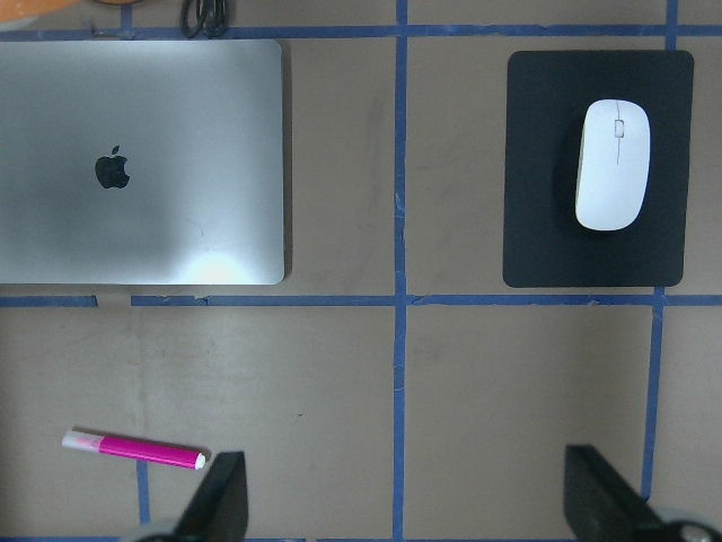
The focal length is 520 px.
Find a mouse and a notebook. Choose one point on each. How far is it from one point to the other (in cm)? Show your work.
Mouse: at (612, 165), depth ≈ 43.9 cm
Notebook: at (141, 158), depth ≈ 46.1 cm
Gap across the image ≈ 40.3 cm
Depth gap = 46.1 - 43.9 = 2.2 cm
Straight-line distance = √(gap across the image² + depth gap²) = √(40.3² + 2.2²) = 40.4 cm
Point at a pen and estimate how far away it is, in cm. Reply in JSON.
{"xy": [134, 447], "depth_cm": 49.0}
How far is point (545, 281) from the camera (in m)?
0.47
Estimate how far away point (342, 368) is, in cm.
48.6
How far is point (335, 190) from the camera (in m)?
0.47
